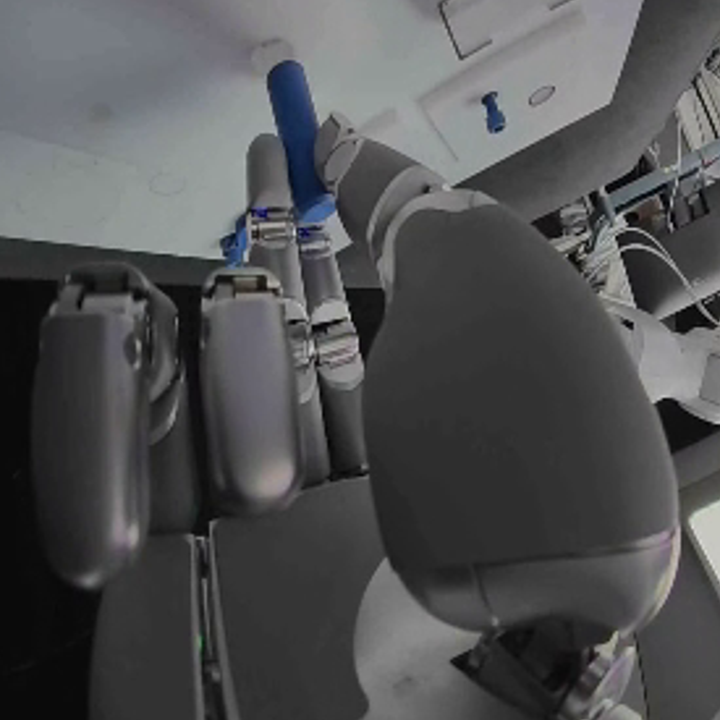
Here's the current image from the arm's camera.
Q1. Looking at this photo, what's the depth of the surface at <621, 137>?
[A] 74.4 centimeters [B] 34.7 centimeters
A1. B

Q2. What depth would a depth sensor at the camera report for the surface at <702, 200>?
[A] 89.4 centimeters [B] 126.0 centimeters [C] 63.4 centimeters [D] 45.0 centimeters
A2. A

Q3. How far does the camera sit from the surface at <90, 255>?
[A] 14.4 centimeters [B] 22.0 centimeters [C] 33.5 centimeters [D] 51.1 centimeters
A3. B

Q4. the depth at the surface at <695, 171>?
[A] 210.4 centimeters [B] 323.7 centimeters [C] 88.8 centimeters [D] 136.7 centimeters
A4. C

Q5. In terms of distance to the camera, which is greater: the surface at <336, 3> or the surface at <428, 61>?
[A] the surface at <428, 61> [B] the surface at <336, 3>
A5. A

Q6. Depth reading at the surface at <179, 239>?
[A] 25.5 centimeters [B] 48.4 centimeters
A6. A

